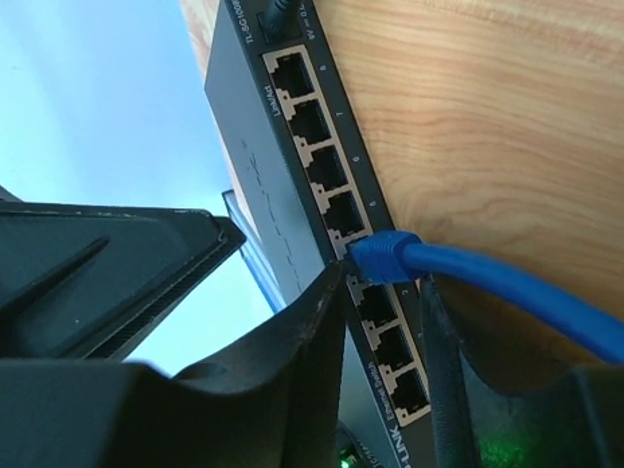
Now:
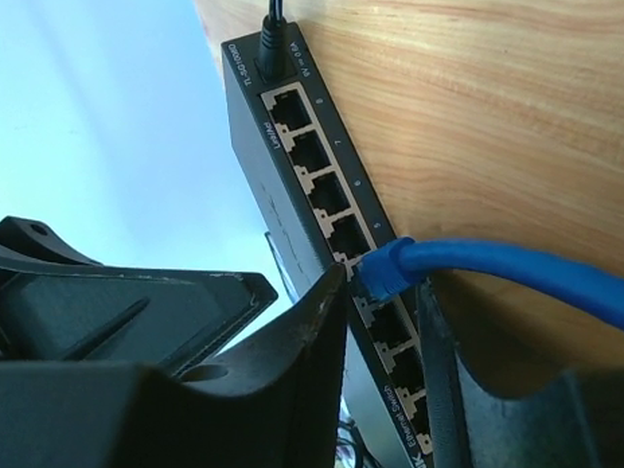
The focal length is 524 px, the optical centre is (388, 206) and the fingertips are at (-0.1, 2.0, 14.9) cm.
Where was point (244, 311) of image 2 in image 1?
[212, 247]
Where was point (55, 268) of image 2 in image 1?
[3, 204]
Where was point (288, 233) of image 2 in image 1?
[269, 195]
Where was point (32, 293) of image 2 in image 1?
out of view
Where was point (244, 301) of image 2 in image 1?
[212, 238]
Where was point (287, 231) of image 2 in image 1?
[268, 193]
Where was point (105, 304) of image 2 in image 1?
[60, 243]
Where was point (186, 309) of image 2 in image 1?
[150, 247]
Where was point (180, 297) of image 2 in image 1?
[144, 235]
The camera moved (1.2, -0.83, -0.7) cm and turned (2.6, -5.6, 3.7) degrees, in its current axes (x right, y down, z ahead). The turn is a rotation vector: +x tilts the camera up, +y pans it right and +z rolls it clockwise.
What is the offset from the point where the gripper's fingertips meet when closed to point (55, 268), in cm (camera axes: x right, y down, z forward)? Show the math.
Match in image 1: (3, 204)
Lens distortion: small
Without the rotation = (3, 204) rotated by (-2.6, 5.6, -3.7) degrees = (78, 249)
Shift in x = 78 - 55 = 23 px
Pixels from centre = 78 - 388 = -310 px
Depth = (focal length * move right - pixels from centre * move ahead) / shift = (524 * 1.2 - (-310) * (-0.7)) / 23 = (628.8 - 217) / 23 = 411.8 / 23 = 17.9 cm
Right of the camera = (x - centre x) * depth / focal length = (55 - 388) * 17.9 / 524 = -11.4 cm
Down from the camera = (y - centre y) * depth / focal length = (268 - 206) * 17.9 / 524 = 2.1 cm
Offset = (right, down, depth) - fingertips = (-11.4, 2.1, 17.9) - (-0.1, 2.0, 14.9) = (-11.3, 0.1, 3.0) cm
If I closed now, would that point be between the fingertips? no
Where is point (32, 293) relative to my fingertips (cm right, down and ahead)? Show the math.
Match in image 1: out of view, so can't triangulate
Estimated depth ≈ 17.6 cm
Right of the camera ≈ -12.1 cm
Down from the camera ≈ 3.0 cm
Offset = (right, down, depth) - fingertips = (-12.1, 3.0, 17.6) - (-0.1, 2.0, 14.9) = (-12.0, 1.0, 2.7) cm
If I closed now, would that point be between the fingertips? no
